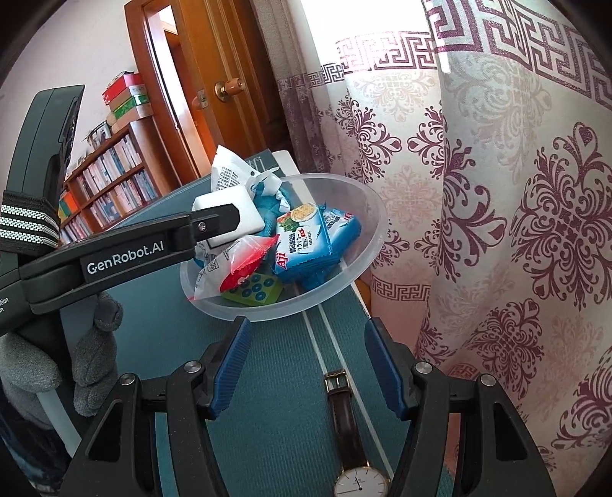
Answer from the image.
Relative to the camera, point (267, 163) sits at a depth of 0.495 metres.
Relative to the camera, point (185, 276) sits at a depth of 0.214 metres.
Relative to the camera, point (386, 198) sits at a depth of 0.306 metres.
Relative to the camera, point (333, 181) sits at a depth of 0.290 metres.
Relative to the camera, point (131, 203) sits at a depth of 1.224 metres.
